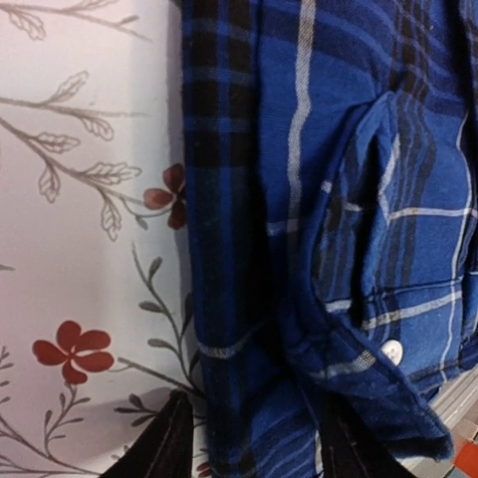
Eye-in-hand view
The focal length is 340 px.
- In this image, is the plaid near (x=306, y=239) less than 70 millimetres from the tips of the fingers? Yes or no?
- Yes.
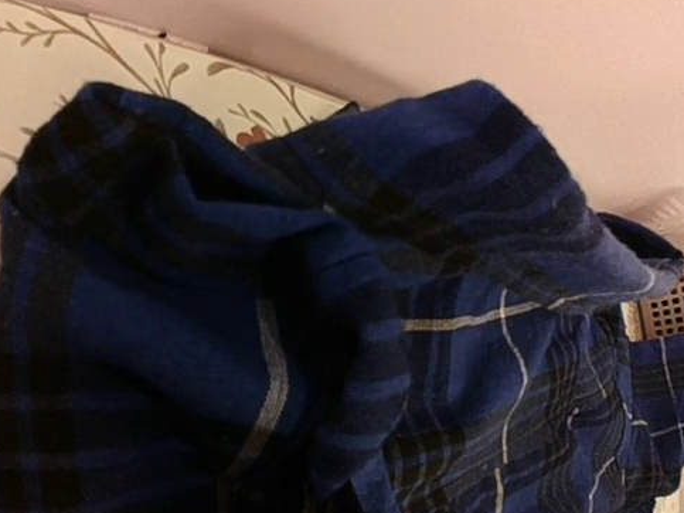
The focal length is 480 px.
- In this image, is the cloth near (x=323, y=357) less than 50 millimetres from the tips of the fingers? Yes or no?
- Yes.
